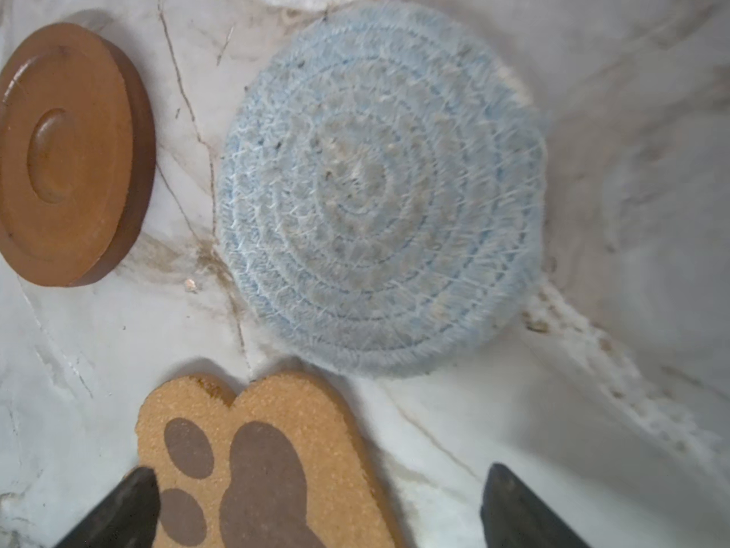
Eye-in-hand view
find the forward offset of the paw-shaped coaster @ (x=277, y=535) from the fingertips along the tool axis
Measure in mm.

16

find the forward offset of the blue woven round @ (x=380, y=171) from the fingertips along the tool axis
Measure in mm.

52

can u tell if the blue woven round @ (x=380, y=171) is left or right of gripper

right

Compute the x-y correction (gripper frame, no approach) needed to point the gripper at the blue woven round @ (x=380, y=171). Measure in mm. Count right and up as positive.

17, 60

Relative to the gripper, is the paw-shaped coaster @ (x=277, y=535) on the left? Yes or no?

Yes

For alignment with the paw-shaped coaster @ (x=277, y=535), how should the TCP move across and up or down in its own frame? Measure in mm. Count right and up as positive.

-15, -46

